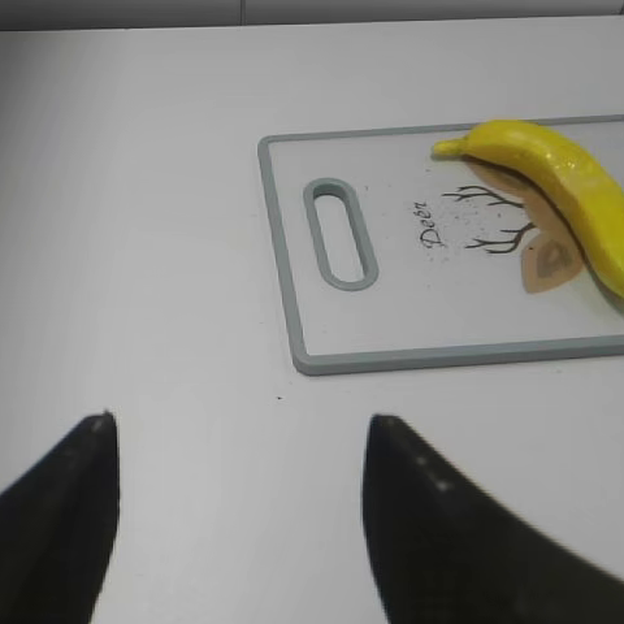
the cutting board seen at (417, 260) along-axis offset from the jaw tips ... 12.6 inches
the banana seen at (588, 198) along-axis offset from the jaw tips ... 13.0 inches
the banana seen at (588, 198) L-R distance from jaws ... 9.4 inches to the right
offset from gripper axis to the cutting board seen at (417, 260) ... 5.0 inches to the right / 2.4 inches down
